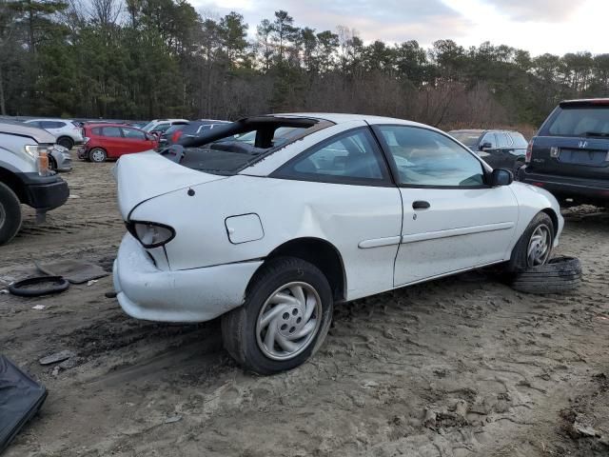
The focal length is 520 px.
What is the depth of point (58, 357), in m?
3.416
